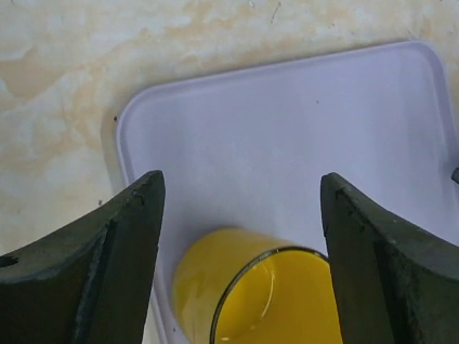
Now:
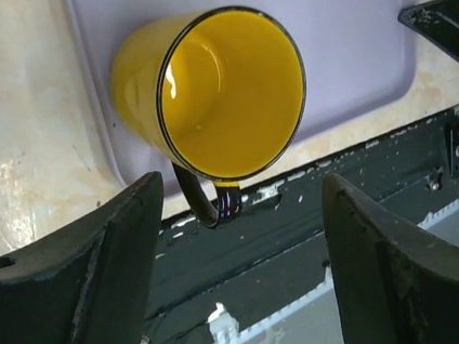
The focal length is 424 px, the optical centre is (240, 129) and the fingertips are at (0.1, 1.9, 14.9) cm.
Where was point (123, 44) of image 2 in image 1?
[187, 253]
